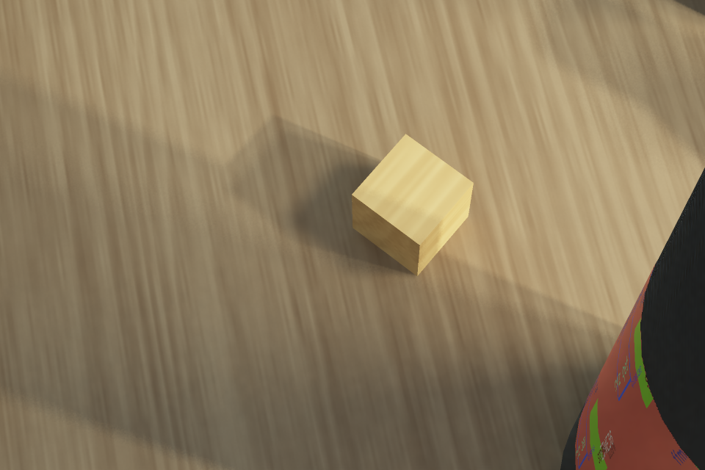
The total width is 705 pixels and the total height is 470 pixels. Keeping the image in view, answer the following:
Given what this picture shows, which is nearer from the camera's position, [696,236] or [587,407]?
[696,236]

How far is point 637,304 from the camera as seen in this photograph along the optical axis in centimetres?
35.1

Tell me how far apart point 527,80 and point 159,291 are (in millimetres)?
156

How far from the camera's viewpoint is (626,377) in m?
0.352

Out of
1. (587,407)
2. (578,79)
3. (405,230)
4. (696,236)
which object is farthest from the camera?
(578,79)

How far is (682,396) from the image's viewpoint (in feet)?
1.007

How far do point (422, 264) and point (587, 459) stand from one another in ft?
0.359

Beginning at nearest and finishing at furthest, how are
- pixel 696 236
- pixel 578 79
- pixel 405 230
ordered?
pixel 696 236 → pixel 405 230 → pixel 578 79

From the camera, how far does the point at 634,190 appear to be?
20.36 inches

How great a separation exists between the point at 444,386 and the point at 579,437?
68mm

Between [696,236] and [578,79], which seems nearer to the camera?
[696,236]

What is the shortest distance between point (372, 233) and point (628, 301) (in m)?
0.092

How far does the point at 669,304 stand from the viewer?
0.990ft

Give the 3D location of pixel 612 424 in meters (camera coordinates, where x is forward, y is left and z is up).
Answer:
(0.376, -0.068, -0.049)

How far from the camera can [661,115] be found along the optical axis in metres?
0.528

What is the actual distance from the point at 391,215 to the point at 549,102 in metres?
0.087

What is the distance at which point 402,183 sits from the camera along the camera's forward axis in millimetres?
487

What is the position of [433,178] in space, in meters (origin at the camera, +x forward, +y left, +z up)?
(0.488, -0.027, 0.019)

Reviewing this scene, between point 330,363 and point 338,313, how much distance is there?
1.8 centimetres

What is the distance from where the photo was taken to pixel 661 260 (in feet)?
1.057

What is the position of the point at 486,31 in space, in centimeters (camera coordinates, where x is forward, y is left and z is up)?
(54.3, -5.0, 7.7)

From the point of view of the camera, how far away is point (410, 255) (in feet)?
1.620
